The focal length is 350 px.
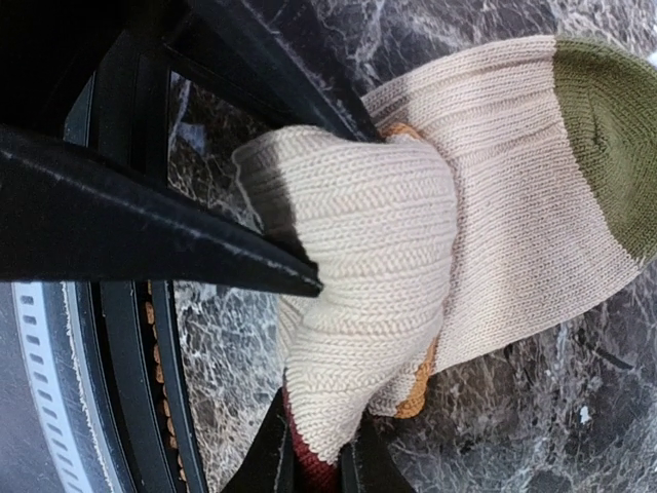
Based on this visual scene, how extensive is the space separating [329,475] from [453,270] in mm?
58

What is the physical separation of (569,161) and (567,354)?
0.06m

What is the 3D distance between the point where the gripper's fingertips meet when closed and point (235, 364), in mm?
35

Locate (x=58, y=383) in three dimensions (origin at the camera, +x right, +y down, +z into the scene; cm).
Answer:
(-13.6, 7.1, 13.9)

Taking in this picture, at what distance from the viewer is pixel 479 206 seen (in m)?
0.09

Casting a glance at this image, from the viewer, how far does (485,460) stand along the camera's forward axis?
87 mm

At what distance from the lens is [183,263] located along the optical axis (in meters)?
0.05

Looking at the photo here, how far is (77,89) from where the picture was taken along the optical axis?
0.07 meters

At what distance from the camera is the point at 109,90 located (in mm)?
128

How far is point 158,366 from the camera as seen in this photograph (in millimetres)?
123

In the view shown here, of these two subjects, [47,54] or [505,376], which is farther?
[505,376]

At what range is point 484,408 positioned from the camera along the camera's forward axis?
0.09 metres

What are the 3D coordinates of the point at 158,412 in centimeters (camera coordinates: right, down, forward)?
(-6.6, 6.8, 12.3)

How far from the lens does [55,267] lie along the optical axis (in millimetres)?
37

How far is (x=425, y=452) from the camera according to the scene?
93 mm

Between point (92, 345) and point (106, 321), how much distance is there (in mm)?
16

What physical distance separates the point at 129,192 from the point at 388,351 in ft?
0.19

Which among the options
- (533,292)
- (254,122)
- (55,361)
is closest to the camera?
(533,292)

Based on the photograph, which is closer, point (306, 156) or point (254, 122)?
point (306, 156)

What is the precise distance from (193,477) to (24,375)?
0.13m

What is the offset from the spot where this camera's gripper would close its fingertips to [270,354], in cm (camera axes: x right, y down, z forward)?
(-1.6, -1.8, 1.3)

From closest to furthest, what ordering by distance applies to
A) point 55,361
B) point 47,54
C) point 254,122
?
1. point 47,54
2. point 254,122
3. point 55,361

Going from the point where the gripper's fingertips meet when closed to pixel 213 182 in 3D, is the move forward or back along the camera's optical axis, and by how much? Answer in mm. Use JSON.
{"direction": "forward", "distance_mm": 18}

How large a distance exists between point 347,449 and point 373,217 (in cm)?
5.1

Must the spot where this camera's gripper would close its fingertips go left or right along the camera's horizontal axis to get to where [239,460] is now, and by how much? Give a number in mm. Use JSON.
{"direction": "left", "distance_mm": 30}

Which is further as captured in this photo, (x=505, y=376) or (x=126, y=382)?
(x=126, y=382)

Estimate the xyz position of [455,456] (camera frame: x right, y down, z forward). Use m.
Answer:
(0.042, 0.065, 0.090)
